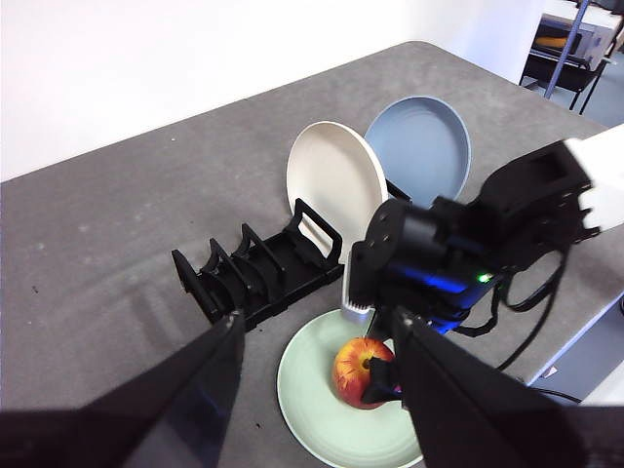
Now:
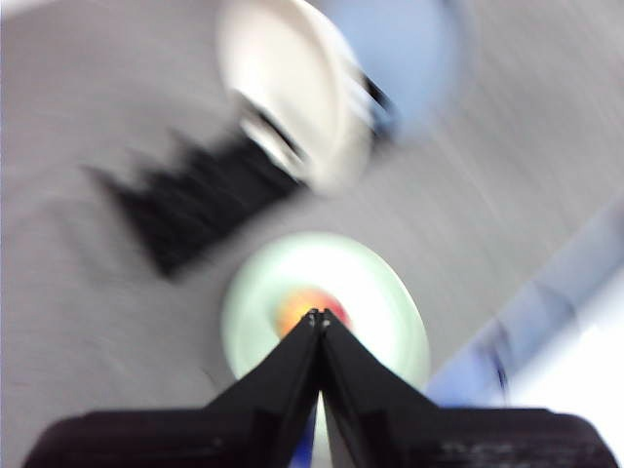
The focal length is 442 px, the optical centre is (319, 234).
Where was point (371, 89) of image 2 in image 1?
[397, 192]
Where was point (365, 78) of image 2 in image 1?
[390, 185]
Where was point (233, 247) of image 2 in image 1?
[282, 317]
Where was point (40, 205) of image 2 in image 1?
[121, 284]
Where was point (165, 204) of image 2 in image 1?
[226, 280]
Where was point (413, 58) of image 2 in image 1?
[427, 164]
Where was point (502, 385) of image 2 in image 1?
hidden
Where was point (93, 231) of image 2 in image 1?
[164, 305]
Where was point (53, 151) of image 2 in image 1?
[133, 243]
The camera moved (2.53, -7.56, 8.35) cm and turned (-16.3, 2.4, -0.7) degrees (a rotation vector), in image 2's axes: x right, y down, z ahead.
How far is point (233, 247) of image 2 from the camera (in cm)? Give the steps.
Same point in image 1: (282, 317)
Lens distortion: small
Without the rotation = (282, 317) rotated by (16.3, -2.4, 0.7) degrees = (263, 190)
Shift in y = 190 - 247 = -57 px
Pixels from centre = 190 - 234 = -44 px
Depth = (focal length · move down - pixels from centre · move ahead) / shift = (442 · (-7.56) - (-44) · 8.35) / (-57) = (-3341.52 - (-367.4)) / (-57) = -2974.12 / (-57) = 52.2 cm
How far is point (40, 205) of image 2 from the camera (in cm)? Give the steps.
Same point in image 1: (121, 284)
Lens distortion: small
Without the rotation = (121, 284) rotated by (16.3, -2.4, 0.7) degrees = (96, 154)
Shift in x = 96 - 40 = 56 px
Pixels from centre = 96 - 319 = -223 px
Depth = (focal length · move right - pixels from centre · move ahead) / shift = (442 · 2.53 - (-223) · 8.35) / 56 = (1118.26 - (-1862.05)) / 56 = 2980.31 / 56 = 53.2 cm
